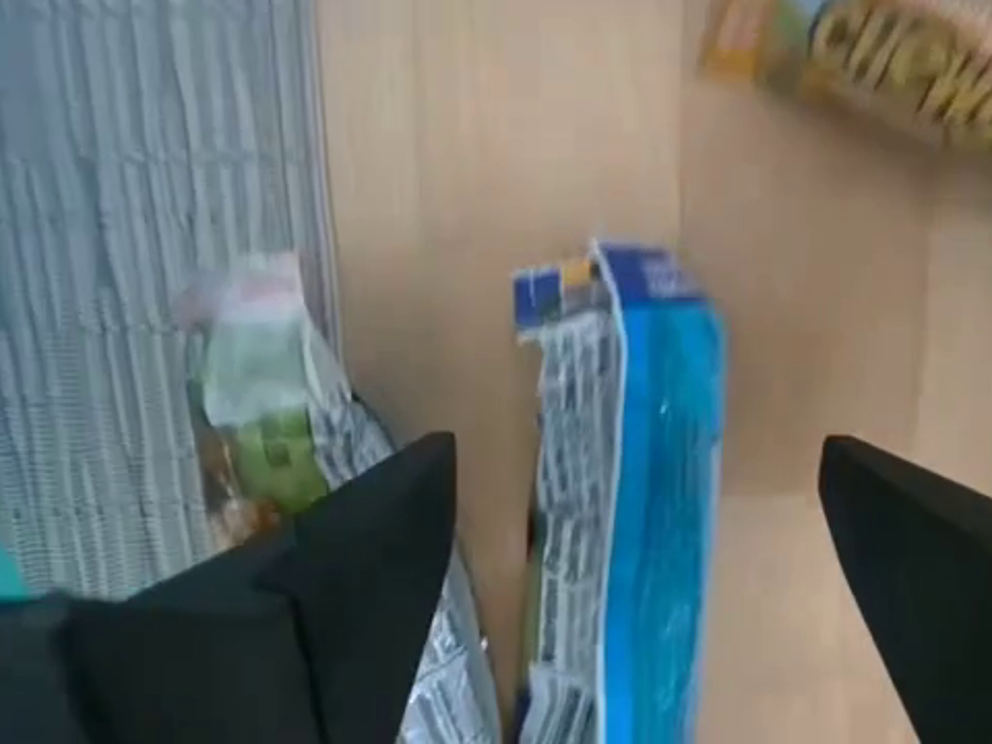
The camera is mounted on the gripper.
1. If we only count the gripper's forward direction, how far is the orange-yellow bar near (926, 65) from the fingertips?
0.010 meters
2. Sideways adjustment for the orange-yellow bar near (926, 65)?
right by 0.041 meters
3. From the wrist cam's point of view, where is the blue-wrapped granola bar near (627, 476) relative to the gripper's aim, horizontally and vertically?
left by 0.002 meters / up by 0.003 meters
